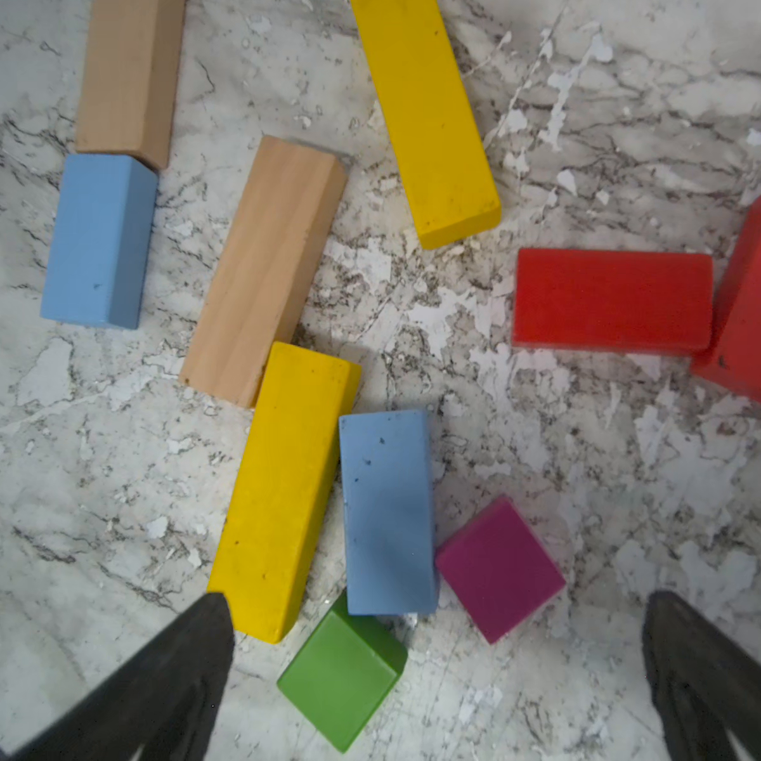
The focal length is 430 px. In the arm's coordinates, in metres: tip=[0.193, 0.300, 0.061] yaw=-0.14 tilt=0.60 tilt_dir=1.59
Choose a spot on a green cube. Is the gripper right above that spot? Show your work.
Green cube: at (342, 676)
Going straight down, the gripper lands at: (441, 566)
Gap right in the picture: about -0.032 m
Gap up in the picture: about -0.034 m
Picture right, in the arm's axes = (cos(yaw), sin(yaw)) = (cos(-0.14), sin(-0.14)) = (0.990, -0.140)
Picture up, in the arm's axes = (-sin(yaw), cos(yaw)) = (0.140, 0.990)
Move = gap right * picture right + gap up * picture up = -0.032 * (0.990, -0.140) + (-0.034) * (0.140, 0.990) = (-0.036, -0.029) m
New position = tip + move = (0.193, 0.300) + (-0.036, -0.029) = (0.157, 0.271) m
Length of the move = sqrt((-0.036)^2 + (-0.029)^2) = 0.046 m
Lined up (within 0.02 m)? 0.046 >= 0.02, so no
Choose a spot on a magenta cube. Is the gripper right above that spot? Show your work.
Magenta cube: at (500, 565)
Going straight down, the gripper lands at: (441, 566)
Gap right in the picture: about 0.018 m
Gap up in the picture: about 0.001 m
Picture right, in the arm's axes = (cos(yaw), sin(yaw)) = (cos(-0.14), sin(-0.14)) = (0.990, -0.140)
Picture up, in the arm's axes = (-sin(yaw), cos(yaw)) = (0.140, 0.990)
Move = gap right * picture right + gap up * picture up = 0.018 * (0.990, -0.140) + 0.001 * (0.140, 0.990) = (0.018, -0.002) m
New position = tip + move = (0.193, 0.300) + (0.018, -0.002) = (0.211, 0.298) m
Length of the move = sqrt(0.018^2 + (-0.002)^2) = 0.018 m
Lined up (within 0.02 m)? 0.018 < 0.02, so yes
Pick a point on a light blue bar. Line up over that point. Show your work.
Light blue bar: at (97, 239)
Going straight down, the gripper lands at: (441, 566)
Gap right in the picture: about -0.130 m
Gap up in the picture: about 0.105 m
Picture right, in the arm's axes = (cos(yaw), sin(yaw)) = (cos(-0.14), sin(-0.14)) = (0.990, -0.140)
Picture up, in the arm's axes = (-sin(yaw), cos(yaw)) = (0.140, 0.990)
Move = gap right * picture right + gap up * picture up = -0.130 * (0.990, -0.140) + 0.105 * (0.140, 0.990) = (-0.114, 0.122) m
New position = tip + move = (0.193, 0.300) + (-0.114, 0.122) = (0.079, 0.422) m
Length of the move = sqrt((-0.114)^2 + 0.122^2) = 0.167 m
Lined up before the move (within 0.02 m)? 0.167 >= 0.02, so no
